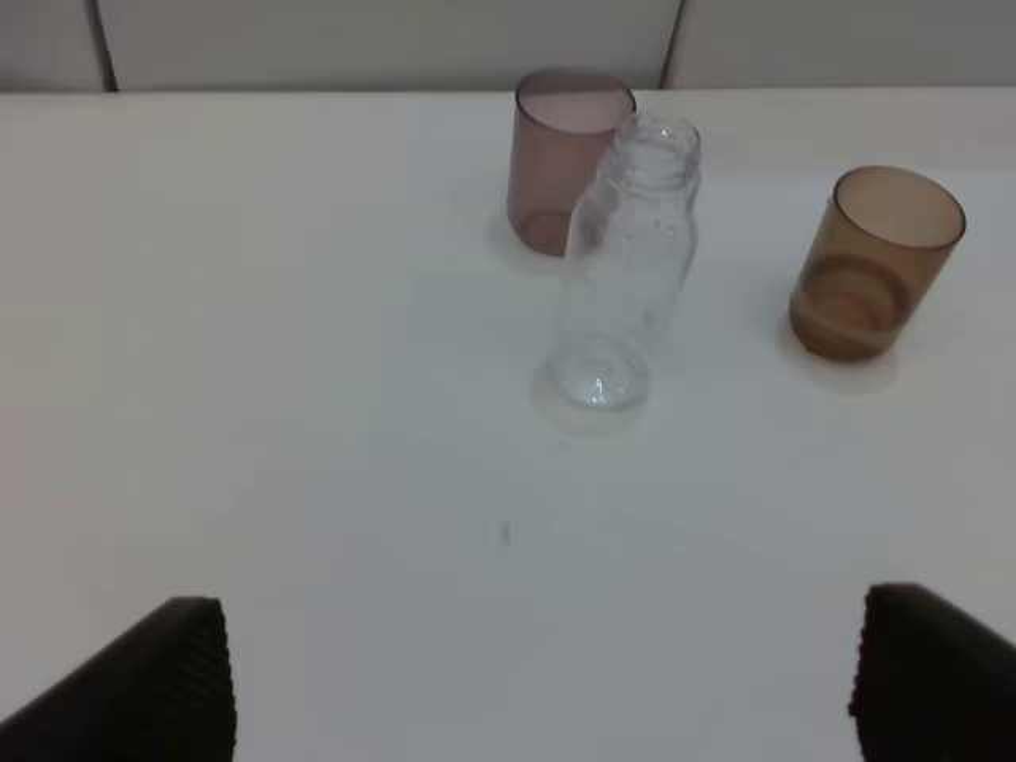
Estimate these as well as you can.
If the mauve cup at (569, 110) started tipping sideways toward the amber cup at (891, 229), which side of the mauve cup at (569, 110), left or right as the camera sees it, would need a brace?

right

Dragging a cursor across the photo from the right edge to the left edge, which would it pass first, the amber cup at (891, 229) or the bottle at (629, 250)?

the amber cup

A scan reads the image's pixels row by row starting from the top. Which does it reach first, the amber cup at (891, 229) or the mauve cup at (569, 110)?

the mauve cup

